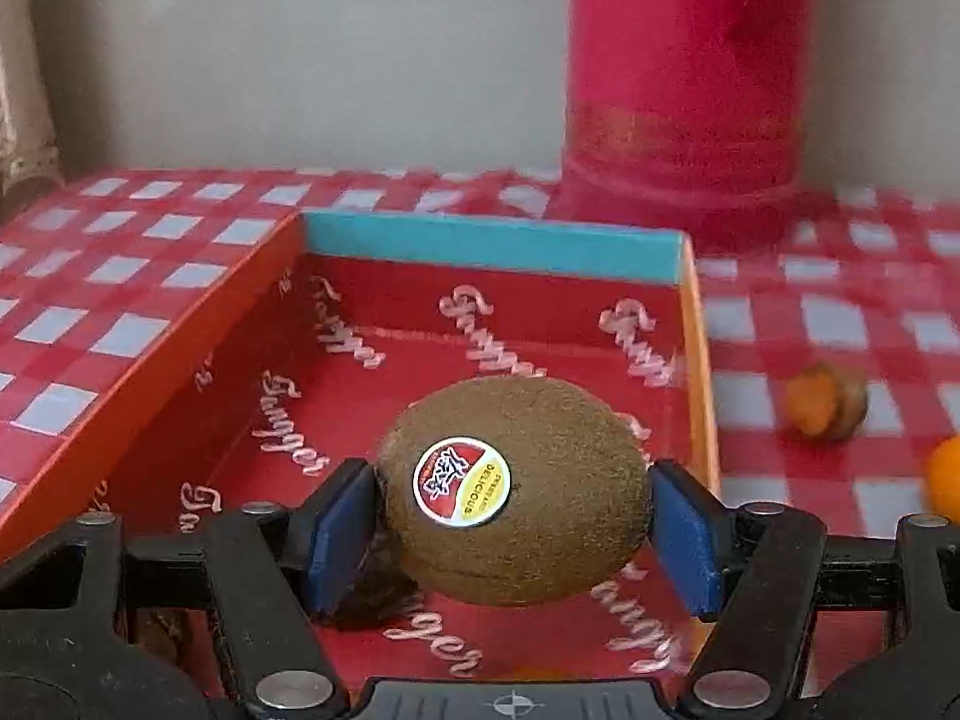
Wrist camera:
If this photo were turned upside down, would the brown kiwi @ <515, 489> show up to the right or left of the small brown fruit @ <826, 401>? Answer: right
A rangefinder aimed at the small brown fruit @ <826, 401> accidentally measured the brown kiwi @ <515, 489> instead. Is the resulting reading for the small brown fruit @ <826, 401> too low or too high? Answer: too low
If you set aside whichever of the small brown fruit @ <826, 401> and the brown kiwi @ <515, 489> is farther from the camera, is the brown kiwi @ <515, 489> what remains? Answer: yes
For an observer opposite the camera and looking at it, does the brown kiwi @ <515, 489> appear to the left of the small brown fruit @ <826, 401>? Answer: no
